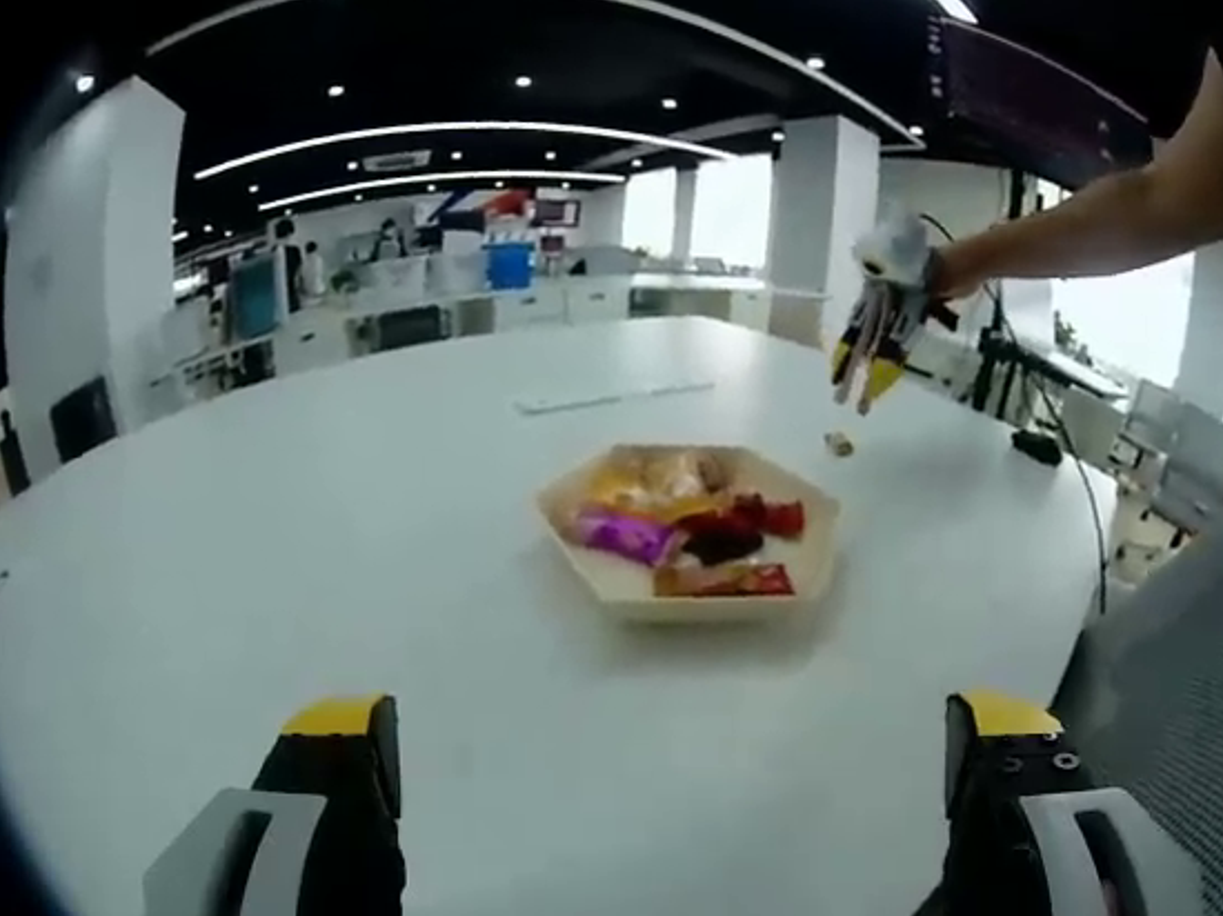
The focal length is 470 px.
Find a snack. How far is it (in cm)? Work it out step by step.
Position in the image: (732, 581)
Edge pixels: (654, 583), (787, 579)
Size in the image = sqrt((787 - 654)**2 + (583 - 579)**2) = 133 px
Physical size ~ 8.1 cm
Depth = focal length * physical size / size in the image = 470 * 8.1 / 133 = 28.6 cm
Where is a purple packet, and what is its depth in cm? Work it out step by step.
Position in the image: (599, 528)
Edge pixels: (572, 523), (669, 548)
Size in the image = sqrt((669 - 572)**2 + (548 - 523)**2) = 100 px
Physical size ~ 6.8 cm
Depth = focal length * physical size / size in the image = 470 * 6.8 / 100 = 32.0 cm
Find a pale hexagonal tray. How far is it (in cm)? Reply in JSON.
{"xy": [619, 583], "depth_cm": 28.3}
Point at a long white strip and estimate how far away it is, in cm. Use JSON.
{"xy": [441, 176], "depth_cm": 479.2}
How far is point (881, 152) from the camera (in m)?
3.748
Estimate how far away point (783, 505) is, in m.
0.351
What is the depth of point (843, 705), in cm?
21.3
